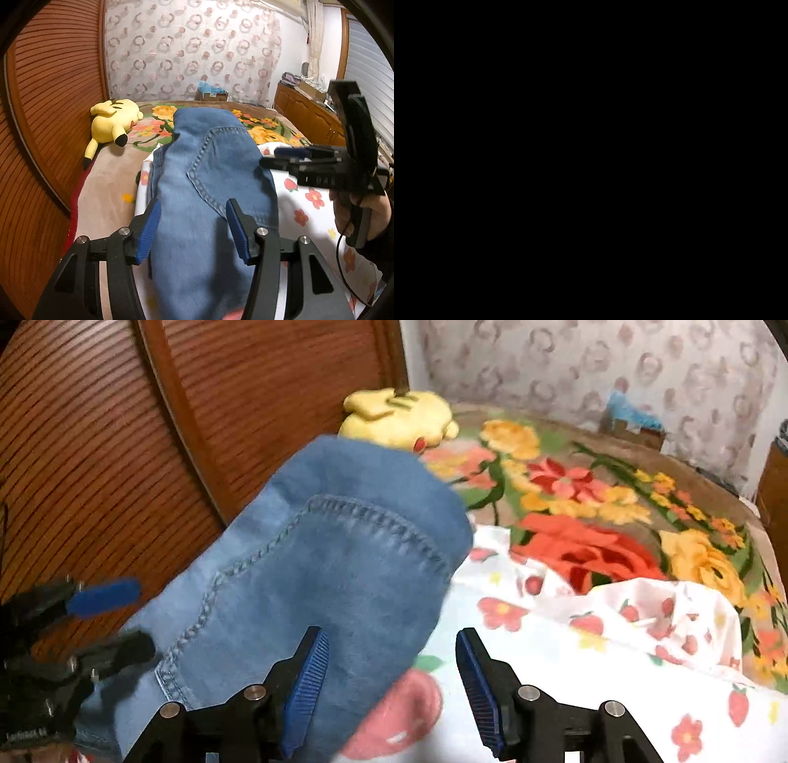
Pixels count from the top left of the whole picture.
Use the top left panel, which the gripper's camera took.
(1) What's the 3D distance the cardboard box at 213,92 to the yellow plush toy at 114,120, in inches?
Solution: Roughly 53.7 inches.
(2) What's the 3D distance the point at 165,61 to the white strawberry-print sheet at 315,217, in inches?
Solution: Roughly 76.3 inches.
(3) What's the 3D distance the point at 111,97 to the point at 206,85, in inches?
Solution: Roughly 49.1 inches.
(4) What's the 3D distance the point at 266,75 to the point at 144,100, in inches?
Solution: Roughly 65.8 inches.
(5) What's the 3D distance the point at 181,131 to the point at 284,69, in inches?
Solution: Roughly 93.1 inches.
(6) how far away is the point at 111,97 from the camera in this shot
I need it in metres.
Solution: Approximately 1.668 metres.
